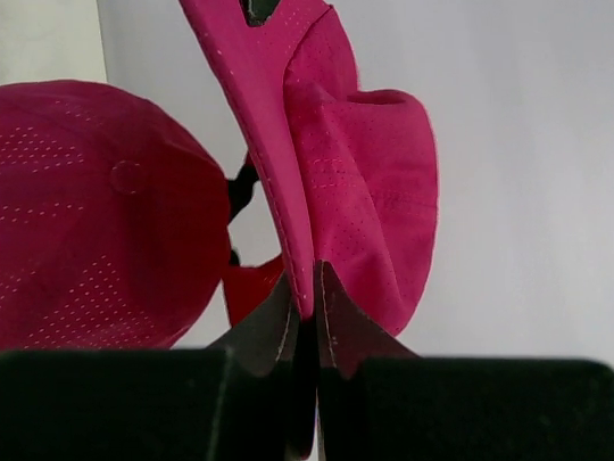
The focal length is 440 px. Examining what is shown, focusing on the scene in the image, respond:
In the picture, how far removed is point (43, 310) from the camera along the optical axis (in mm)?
182

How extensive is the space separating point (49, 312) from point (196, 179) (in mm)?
85

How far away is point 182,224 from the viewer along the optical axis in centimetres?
21.2

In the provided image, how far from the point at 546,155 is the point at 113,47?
0.630 m

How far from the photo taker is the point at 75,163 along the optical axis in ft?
0.621

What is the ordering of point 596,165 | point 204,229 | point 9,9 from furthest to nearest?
point 596,165 > point 9,9 > point 204,229

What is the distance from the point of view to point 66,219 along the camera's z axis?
0.608ft

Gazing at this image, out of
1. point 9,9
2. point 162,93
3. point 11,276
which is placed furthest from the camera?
point 162,93

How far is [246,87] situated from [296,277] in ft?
0.169

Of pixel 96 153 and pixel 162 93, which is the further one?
pixel 162 93

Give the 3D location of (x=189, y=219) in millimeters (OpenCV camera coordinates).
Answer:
(-57, -6, 214)

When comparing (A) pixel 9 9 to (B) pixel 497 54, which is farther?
(B) pixel 497 54

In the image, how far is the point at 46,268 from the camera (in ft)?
0.596

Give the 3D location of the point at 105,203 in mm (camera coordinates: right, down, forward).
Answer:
(-87, -12, 192)

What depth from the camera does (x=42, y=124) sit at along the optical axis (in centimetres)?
19.5

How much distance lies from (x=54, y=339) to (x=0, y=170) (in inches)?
2.91

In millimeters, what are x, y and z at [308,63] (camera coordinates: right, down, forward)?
(1, -74, 195)

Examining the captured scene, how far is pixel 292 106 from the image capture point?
0.177 metres

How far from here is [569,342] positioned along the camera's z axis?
564mm

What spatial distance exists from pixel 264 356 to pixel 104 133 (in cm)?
16.4

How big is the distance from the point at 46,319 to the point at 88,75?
49.2 centimetres

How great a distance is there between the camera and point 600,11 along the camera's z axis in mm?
573

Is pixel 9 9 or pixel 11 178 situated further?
pixel 9 9
